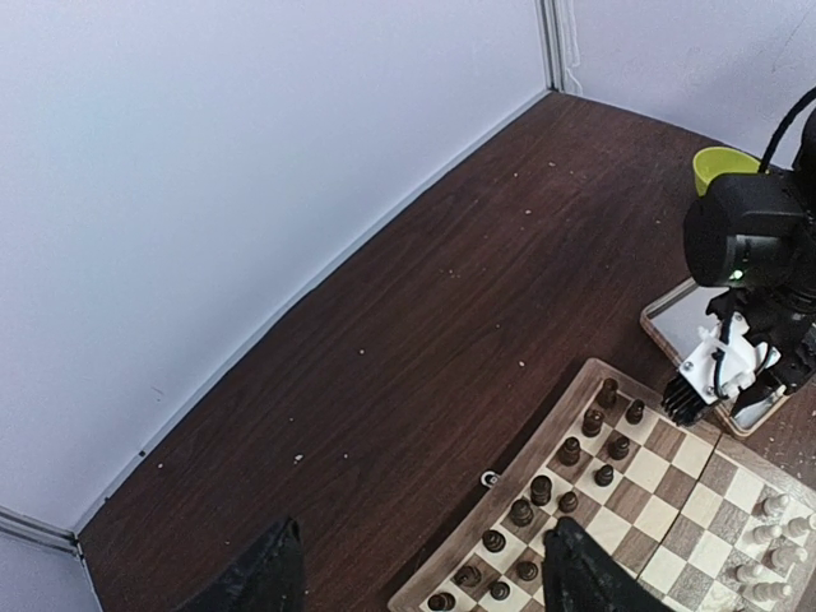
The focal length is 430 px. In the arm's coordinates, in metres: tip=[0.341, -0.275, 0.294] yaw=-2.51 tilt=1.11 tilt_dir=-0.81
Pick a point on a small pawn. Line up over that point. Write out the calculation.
Small pawn: pixel (774, 504)
Going straight down, the gripper lands at: (510, 583)
Error right in the picture ≈ 0.228 m
Error up in the picture ≈ 0.018 m
Picture right, in the arm's axes = (cos(yaw), sin(yaw)) = (cos(-2.51), sin(-2.51)) = (-0.807, -0.590)
Picture up, in the arm's axes = (-sin(yaw), cos(yaw)) = (0.590, -0.807)
Move = error right × picture right + error up × picture up = 0.228 × (-0.807, -0.590) + 0.018 × (0.590, -0.807) = (-0.173, -0.149) m
Target = tip + move = (0.341, -0.275) + (-0.173, -0.149) = (0.168, -0.424) m
Length of the move = √((-0.173)² + (-0.149)²) = 0.228 m
Lined up already (within 0.02 m)? 0.228 ≥ 0.02, so no
